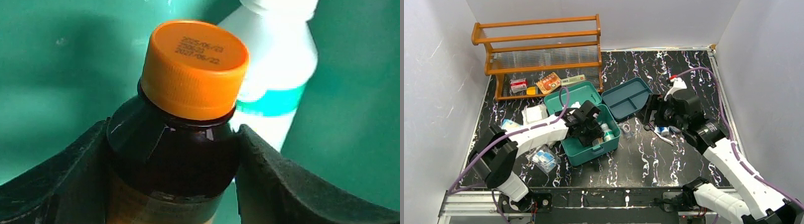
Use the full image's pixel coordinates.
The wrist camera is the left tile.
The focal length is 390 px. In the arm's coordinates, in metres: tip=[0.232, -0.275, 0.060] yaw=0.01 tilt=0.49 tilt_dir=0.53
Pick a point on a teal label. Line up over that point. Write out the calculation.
Teal label: pixel (273, 102)
Spot straight below the gripper: (173, 130)
Offset right in the image ≈ 0.041 m
Offset up in the image ≈ 0.004 m
Image right, in the arm's axes = (cos(yaw), sin(yaw)) = (cos(0.01), sin(0.01)) = (1.000, 0.010)
Image up, in the arm's axes = (-sin(yaw), cos(yaw)) = (-0.010, 1.000)
Move = offset right × image right + offset up × image up = 0.041 × (1.000, 0.010) + 0.004 × (-0.010, 1.000) = (0.041, 0.004) m
Goal = tip + move = (0.232, -0.275) + (0.041, 0.004) = (0.273, -0.271) m
Length of the move = √(0.041² + 0.004²) = 0.041 m
Lined up before the move (within 0.02 m)? 0.041 ≥ 0.02, so no
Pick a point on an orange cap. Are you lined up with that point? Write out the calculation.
Orange cap: pixel (195, 66)
Spot straight below the gripper: (173, 130)
Offset right in the image ≈ -0.006 m, after correcting for the viewing angle (in raw pixels, the point is right of the landing spot)
Offset up in the image ≈ 0.048 m
Image right, in the arm's axes = (cos(yaw), sin(yaw)) = (cos(0.01), sin(0.01)) = (1.000, 0.010)
Image up, in the arm's axes = (-sin(yaw), cos(yaw)) = (-0.010, 1.000)
Move = offset right × image right + offset up × image up = -0.006 × (1.000, 0.010) + 0.048 × (-0.010, 1.000) = (-0.006, 0.048) m
Goal = tip + move = (0.232, -0.275) + (-0.006, 0.048) = (0.226, -0.227) m
Length of the move = √((-0.006)² + 0.048²) = 0.048 m
Lined up (within 0.02 m)? 0.048 ≥ 0.02, so no
